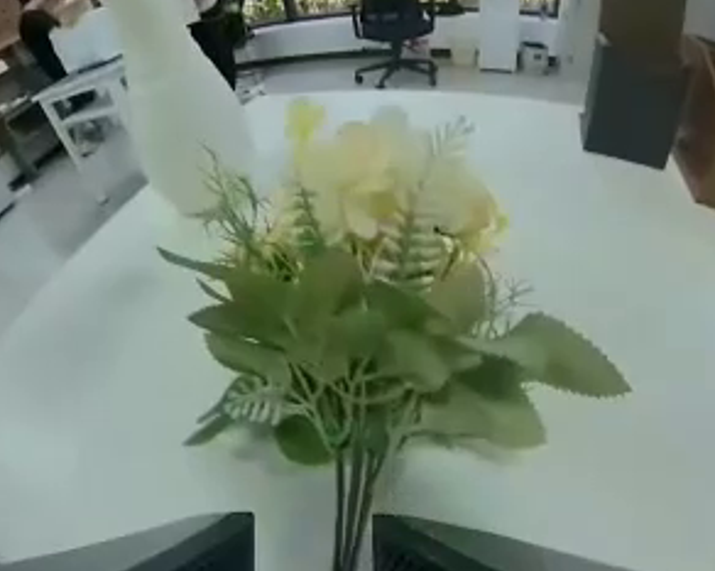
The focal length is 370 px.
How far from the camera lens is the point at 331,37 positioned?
3.310m

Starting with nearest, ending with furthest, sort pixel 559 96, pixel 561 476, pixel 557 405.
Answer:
pixel 561 476, pixel 557 405, pixel 559 96

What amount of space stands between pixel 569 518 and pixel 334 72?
3.686 m

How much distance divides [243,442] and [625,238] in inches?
10.92

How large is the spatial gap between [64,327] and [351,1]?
417.7 cm

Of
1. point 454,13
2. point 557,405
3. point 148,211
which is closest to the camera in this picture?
point 557,405

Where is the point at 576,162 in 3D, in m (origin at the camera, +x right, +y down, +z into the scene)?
(0.195, -0.111, 0.307)

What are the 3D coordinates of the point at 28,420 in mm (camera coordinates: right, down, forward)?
(-223, 87, 183)

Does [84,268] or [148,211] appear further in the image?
[148,211]

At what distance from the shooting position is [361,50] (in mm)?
3323

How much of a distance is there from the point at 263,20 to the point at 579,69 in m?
3.152

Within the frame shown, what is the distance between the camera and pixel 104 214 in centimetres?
197.1

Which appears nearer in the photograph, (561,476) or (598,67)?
(561,476)

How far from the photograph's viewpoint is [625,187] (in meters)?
0.277

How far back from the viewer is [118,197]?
2092mm

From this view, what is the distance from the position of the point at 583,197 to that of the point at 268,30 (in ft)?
13.762

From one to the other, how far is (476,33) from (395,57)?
0.815 meters

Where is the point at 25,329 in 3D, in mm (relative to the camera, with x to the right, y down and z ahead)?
(-286, 31, 245)

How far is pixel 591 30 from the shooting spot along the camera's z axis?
2243mm

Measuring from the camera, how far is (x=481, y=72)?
2750 millimetres

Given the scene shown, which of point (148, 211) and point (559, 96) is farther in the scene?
point (559, 96)

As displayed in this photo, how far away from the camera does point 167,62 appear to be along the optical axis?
225 mm

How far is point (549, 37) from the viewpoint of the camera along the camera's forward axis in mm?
2689
